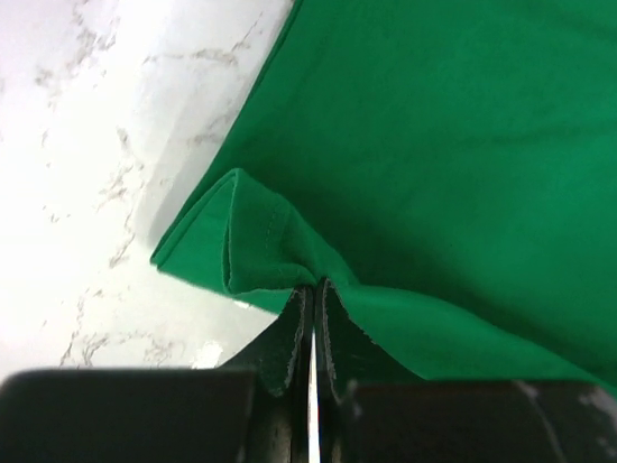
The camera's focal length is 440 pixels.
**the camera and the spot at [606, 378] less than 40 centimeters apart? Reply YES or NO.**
YES

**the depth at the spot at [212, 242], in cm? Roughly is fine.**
20 centimeters

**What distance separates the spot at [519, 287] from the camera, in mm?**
252 millimeters

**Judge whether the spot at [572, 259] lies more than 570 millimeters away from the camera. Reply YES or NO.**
NO

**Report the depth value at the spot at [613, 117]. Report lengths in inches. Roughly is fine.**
8 inches

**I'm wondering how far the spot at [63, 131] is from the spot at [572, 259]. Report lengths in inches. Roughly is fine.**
11 inches

